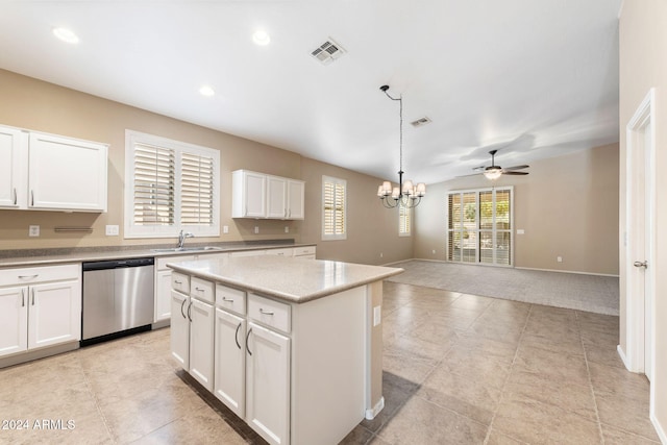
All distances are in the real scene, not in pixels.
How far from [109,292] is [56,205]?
40.0 inches

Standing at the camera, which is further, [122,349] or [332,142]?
[332,142]

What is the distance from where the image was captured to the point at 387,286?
5.53 m

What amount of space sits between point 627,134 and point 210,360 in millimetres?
3900

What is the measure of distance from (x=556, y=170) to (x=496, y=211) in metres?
1.77

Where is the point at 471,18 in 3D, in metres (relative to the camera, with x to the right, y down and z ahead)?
(1.19, -1.76, 2.32)

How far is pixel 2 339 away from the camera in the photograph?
90.5 inches

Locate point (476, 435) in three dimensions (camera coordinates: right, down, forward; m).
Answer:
(0.87, 1.29, 1.64)

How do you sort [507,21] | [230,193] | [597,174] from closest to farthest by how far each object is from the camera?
[507,21] < [230,193] < [597,174]

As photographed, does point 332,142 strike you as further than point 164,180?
Yes

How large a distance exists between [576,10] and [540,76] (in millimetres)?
1055

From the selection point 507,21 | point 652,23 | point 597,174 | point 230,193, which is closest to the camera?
point 652,23

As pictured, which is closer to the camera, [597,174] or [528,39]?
[528,39]

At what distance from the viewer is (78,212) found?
9.96ft

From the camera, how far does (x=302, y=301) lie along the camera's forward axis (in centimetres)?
125

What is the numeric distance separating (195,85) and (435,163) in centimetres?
571

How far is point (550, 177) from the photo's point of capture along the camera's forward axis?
292 inches

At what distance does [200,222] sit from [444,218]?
7782 millimetres

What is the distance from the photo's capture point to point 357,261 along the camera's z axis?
7336 mm

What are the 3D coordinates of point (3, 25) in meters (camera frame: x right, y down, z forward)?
(-2.68, -1.60, 2.19)

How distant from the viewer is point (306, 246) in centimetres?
511

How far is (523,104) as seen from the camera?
4.00 metres

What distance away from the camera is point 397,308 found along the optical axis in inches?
161
